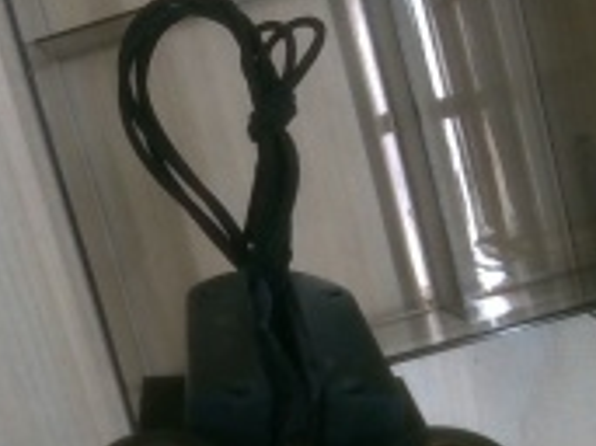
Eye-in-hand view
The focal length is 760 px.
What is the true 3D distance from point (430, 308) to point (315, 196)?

3.5 centimetres

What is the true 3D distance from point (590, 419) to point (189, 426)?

13.1 centimetres

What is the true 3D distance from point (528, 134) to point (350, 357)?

10.2 centimetres

